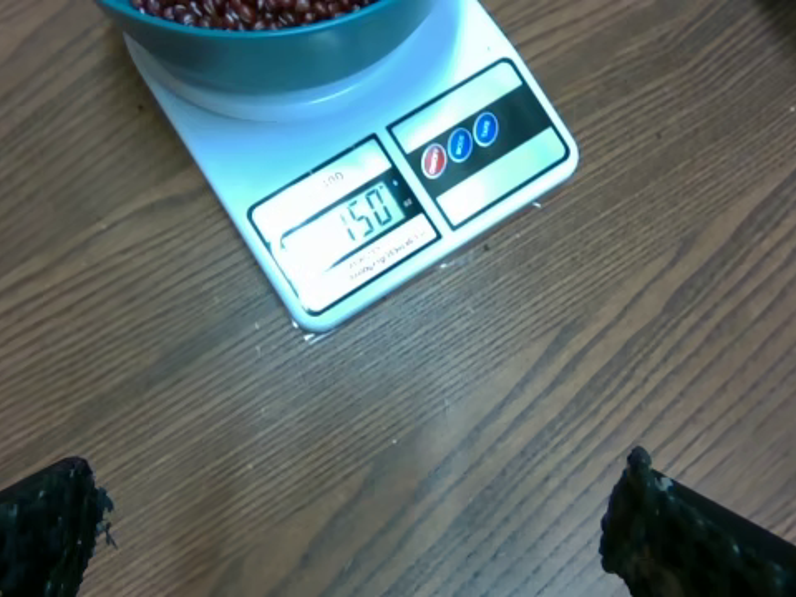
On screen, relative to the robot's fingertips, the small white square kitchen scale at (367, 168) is higher.
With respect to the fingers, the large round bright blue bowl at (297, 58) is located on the left.
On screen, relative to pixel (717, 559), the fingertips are higher.
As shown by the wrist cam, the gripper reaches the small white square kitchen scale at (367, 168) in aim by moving up.
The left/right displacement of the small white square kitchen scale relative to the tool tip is 2 millimetres to the right.
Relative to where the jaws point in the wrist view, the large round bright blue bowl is 66 millimetres up.
